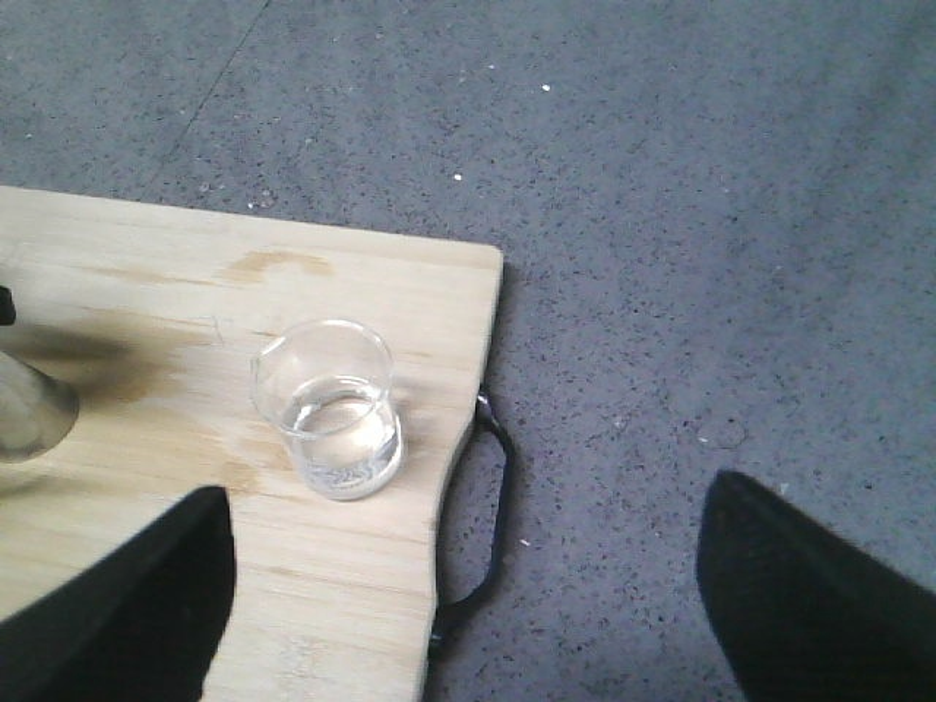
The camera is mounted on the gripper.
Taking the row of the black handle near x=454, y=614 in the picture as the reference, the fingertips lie above it.
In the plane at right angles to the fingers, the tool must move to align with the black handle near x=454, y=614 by 0.006 metres left and 0.119 metres down.
